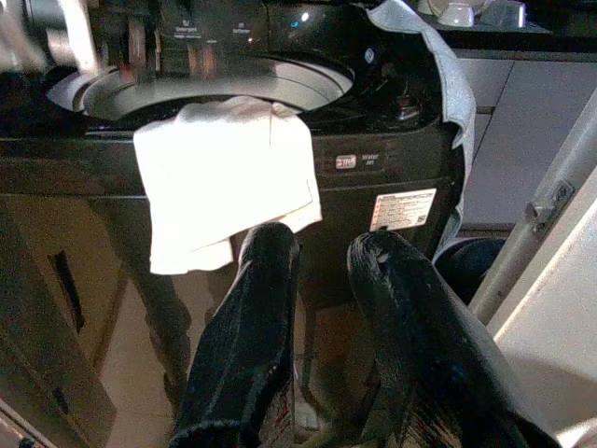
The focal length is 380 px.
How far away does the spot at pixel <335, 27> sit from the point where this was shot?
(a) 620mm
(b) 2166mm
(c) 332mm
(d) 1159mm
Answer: a
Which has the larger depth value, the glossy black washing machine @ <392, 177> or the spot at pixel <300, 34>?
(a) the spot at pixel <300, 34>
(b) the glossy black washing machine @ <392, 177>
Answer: a
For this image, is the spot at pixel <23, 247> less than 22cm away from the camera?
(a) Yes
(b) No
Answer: b
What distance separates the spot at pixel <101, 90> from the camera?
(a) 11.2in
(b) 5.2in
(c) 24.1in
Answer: c
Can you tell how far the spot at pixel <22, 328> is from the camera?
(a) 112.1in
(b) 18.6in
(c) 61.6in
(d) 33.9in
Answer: b
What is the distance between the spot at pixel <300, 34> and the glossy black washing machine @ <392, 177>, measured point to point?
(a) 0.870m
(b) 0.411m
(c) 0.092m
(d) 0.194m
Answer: b
